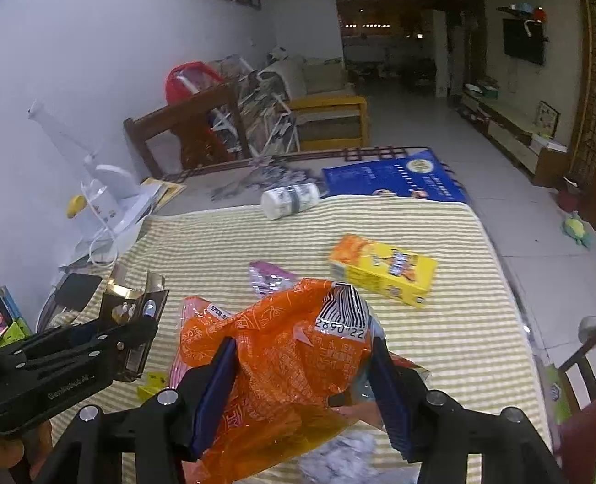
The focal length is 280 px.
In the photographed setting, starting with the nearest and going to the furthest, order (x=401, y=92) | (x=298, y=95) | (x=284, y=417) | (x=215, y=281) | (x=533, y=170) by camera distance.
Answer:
1. (x=284, y=417)
2. (x=215, y=281)
3. (x=533, y=170)
4. (x=298, y=95)
5. (x=401, y=92)

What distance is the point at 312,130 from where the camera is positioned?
2047mm

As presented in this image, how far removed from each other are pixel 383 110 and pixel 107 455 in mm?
3962

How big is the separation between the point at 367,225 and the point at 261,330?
355 millimetres

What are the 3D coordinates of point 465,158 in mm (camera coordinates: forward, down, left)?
(2172, -804, -1517)

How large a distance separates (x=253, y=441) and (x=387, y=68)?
6.283 metres

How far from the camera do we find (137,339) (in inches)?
6.41

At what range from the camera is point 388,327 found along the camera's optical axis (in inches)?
12.00

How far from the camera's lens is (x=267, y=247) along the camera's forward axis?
0.447 m

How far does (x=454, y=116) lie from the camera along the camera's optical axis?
311.0cm

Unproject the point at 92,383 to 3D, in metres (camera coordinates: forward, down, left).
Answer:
(0.102, 0.069, 0.107)

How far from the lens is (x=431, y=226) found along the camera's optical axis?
41.9 centimetres

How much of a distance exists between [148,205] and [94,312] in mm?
282

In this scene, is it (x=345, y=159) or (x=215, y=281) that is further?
(x=345, y=159)

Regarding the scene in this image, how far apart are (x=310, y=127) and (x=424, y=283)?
1975mm

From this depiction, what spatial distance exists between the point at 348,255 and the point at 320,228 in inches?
4.43

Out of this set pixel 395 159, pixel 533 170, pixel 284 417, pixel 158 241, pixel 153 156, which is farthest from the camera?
pixel 533 170

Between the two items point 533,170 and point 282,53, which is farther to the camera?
point 282,53

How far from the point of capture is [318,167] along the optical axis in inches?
25.05

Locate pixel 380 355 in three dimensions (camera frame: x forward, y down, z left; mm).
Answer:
(96, 42, -31)

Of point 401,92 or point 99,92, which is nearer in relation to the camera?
point 99,92

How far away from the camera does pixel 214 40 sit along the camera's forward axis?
135.3cm

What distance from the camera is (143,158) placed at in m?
0.807
